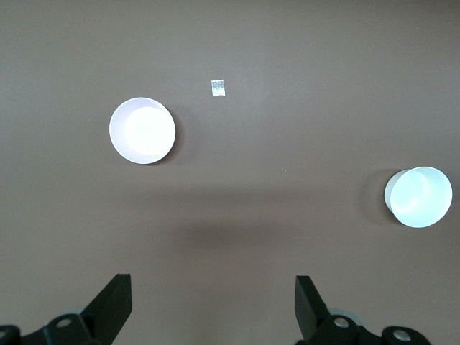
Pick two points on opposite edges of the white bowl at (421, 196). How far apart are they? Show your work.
True size ≈ 11.6 cm
Edge pixels: (412, 168), (425, 226)
Size in the image = √((425 - 412)² + (226 - 168)²) = 59 px
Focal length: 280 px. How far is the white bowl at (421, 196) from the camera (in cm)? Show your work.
Distance = focal length × true size / size in the image = 280 × 11.6 / 59 = 55.1 cm
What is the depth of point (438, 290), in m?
0.605
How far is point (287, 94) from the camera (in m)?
0.537
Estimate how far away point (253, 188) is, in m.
0.567
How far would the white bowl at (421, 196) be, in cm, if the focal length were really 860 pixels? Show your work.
Distance = focal length × true size / size in the image = 860 × 11.6 / 59 = 169.1 cm
